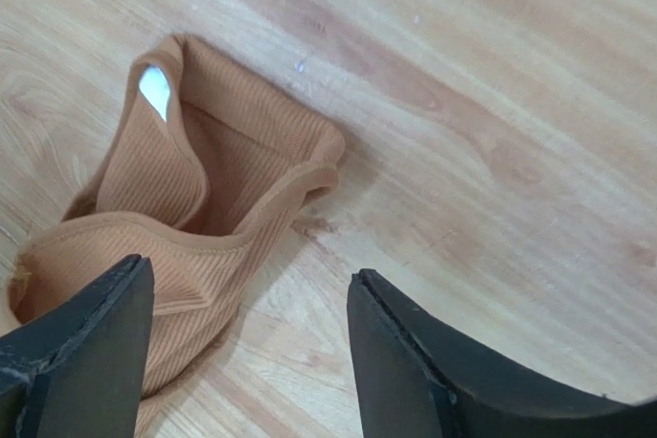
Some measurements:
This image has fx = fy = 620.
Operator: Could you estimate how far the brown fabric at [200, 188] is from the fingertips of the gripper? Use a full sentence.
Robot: Distance from the claw tips to the brown fabric is estimated at 8.8 cm.
